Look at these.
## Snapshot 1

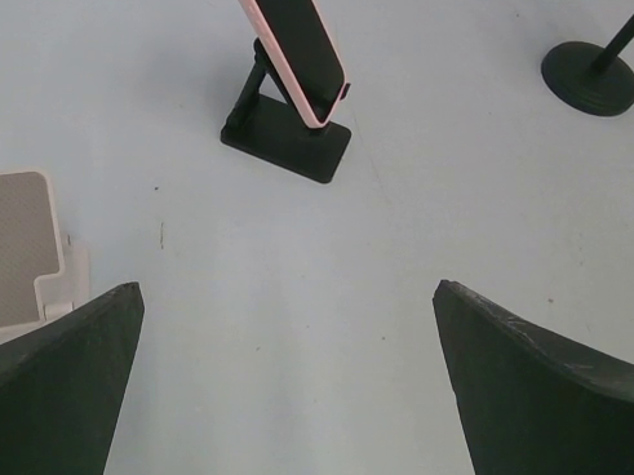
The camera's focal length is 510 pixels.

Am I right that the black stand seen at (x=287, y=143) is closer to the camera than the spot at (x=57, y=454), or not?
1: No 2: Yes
1
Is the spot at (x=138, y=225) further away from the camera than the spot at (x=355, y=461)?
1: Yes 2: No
1
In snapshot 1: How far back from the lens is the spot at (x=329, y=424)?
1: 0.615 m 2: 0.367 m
2
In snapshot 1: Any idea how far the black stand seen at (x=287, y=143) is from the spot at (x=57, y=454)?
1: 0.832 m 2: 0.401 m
2
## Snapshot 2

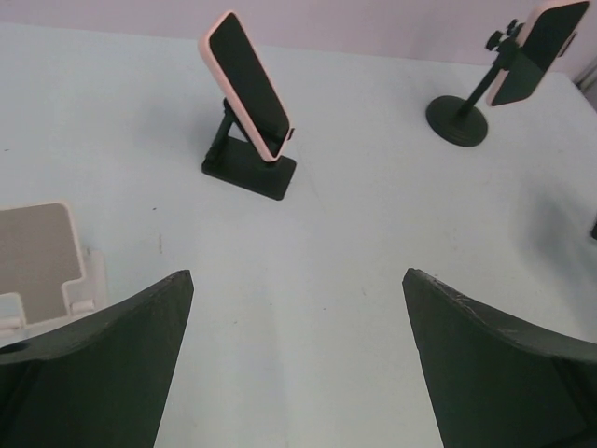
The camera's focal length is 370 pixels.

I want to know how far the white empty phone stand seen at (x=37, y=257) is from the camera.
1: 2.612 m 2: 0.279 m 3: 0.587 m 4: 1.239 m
2
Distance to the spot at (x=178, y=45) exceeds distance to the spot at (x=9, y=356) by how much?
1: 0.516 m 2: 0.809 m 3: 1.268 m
1
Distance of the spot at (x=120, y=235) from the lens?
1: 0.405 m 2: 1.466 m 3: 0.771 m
1
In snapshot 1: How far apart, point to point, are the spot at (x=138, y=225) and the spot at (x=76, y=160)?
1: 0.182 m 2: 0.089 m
2
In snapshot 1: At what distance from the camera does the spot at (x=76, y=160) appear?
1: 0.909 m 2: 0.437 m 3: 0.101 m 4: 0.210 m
2
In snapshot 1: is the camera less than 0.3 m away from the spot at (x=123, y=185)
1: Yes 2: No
2
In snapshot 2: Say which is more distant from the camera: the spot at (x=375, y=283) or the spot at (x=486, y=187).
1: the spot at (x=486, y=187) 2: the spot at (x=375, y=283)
1
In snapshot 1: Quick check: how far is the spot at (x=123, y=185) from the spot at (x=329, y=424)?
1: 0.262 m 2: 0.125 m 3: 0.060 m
1
